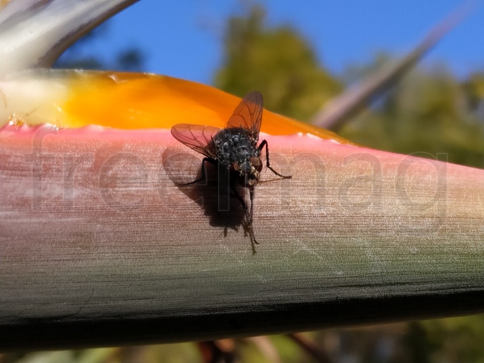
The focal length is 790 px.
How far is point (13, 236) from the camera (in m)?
0.05
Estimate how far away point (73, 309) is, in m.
0.05
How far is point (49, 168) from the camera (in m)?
0.05
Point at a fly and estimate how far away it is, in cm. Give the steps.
Pixel: (233, 147)
Edges: (224, 128), (258, 243)
Size in the image = sqrt((258 - 224)^2 + (243 - 128)^2) = 120 px
Real size: about 1.0 cm
Depth = focal length * real size / size in the image = 790 * 1.0 / 120 = 6.6 cm
